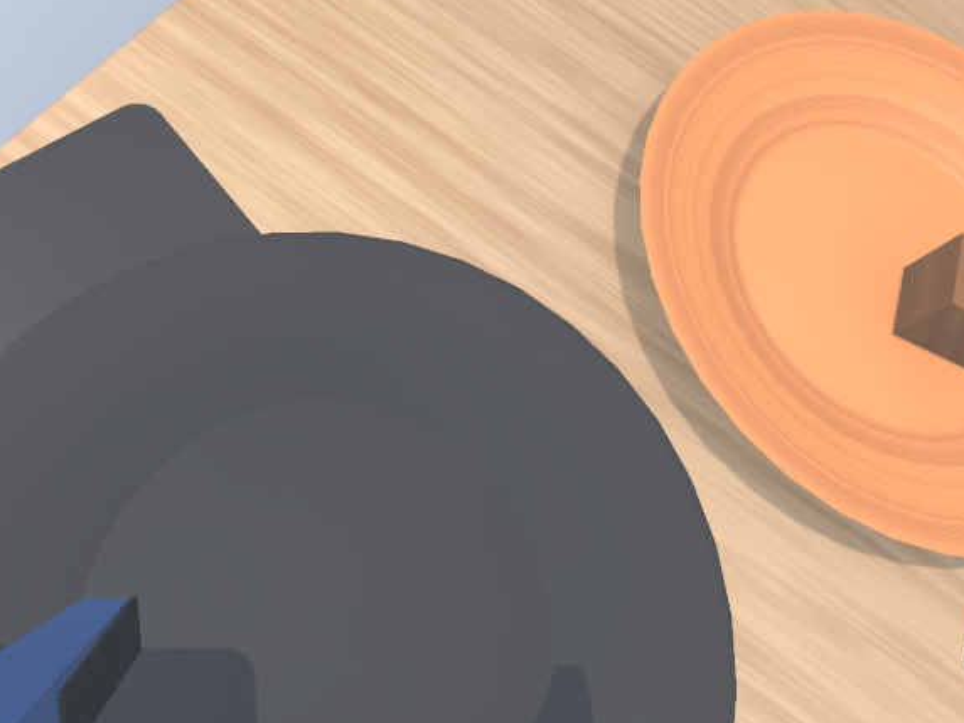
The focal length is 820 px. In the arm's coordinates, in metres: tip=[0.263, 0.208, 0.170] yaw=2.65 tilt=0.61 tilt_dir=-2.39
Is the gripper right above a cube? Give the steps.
Cube: at (944, 302)
Where the gripper would land if it went straight down: (399, 640)
Error right in the image: about 0.177 m
Error up in the image: about 0.107 m
Image right, in the arm's axes = (cos(yaw), sin(yaw)) = (cos(2.65), sin(2.65)) = (-0.882, 0.472)
Image up, in the arm's axes = (-sin(yaw), cos(yaw)) = (-0.472, -0.882)
Move = error right * image right + error up * image up = 0.177 * (-0.882, 0.472) + 0.107 * (-0.472, -0.882) = (-0.207, -0.011) m
Goal = tip + move = (0.263, 0.208) + (-0.207, -0.011) = (0.056, 0.197) m
Length of the move = sqrt((-0.207)^2 + (-0.011)^2) = 0.207 m
Lined up (within 0.02 m)? 0.207 >= 0.02, so no
